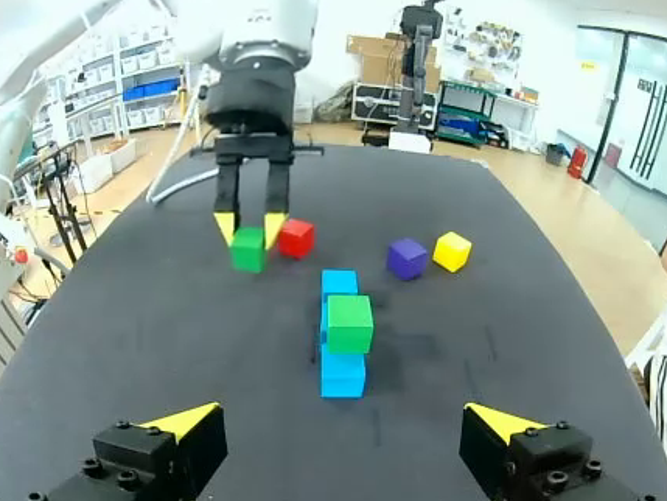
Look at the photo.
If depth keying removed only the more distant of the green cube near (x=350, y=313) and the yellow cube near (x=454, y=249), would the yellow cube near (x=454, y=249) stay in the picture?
no

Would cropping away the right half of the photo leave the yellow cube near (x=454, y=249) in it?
no

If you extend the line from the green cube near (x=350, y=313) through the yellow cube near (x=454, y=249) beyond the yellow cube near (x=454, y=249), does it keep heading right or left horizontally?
right

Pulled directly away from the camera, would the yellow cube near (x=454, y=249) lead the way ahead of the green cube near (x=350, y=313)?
yes

